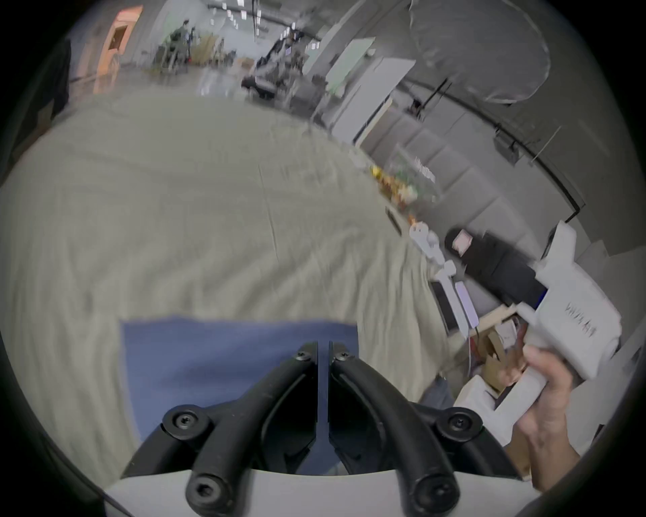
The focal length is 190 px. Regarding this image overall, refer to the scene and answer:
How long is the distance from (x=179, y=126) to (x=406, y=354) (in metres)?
0.70

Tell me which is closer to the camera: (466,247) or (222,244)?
(466,247)

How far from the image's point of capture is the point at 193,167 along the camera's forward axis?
265 millimetres

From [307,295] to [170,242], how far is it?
0.625ft

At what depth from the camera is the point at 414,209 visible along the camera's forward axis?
2.147 ft

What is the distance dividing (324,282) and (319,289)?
0.062 feet

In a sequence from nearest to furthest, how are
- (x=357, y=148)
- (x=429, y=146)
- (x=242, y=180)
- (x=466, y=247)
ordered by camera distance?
1. (x=466, y=247)
2. (x=242, y=180)
3. (x=429, y=146)
4. (x=357, y=148)

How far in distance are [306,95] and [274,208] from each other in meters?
5.32

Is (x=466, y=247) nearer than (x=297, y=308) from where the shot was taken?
Yes

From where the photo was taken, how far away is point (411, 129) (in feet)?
2.44

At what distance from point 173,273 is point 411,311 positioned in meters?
0.40

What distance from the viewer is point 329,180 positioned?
1.661 ft

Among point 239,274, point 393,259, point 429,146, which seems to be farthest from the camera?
point 429,146

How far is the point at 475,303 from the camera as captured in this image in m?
0.54

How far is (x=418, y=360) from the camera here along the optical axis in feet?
0.95

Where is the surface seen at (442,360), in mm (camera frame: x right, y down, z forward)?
(263, 223, 330)

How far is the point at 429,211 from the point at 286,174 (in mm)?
605

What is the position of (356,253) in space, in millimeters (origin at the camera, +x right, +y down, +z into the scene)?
(65, -11, 372)

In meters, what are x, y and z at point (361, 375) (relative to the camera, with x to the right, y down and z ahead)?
(0.016, 0.050, 0.072)

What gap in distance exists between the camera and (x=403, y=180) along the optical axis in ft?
2.00

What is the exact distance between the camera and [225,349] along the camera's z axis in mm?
159

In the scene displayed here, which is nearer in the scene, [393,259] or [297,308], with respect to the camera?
[297,308]

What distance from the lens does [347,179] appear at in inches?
23.03
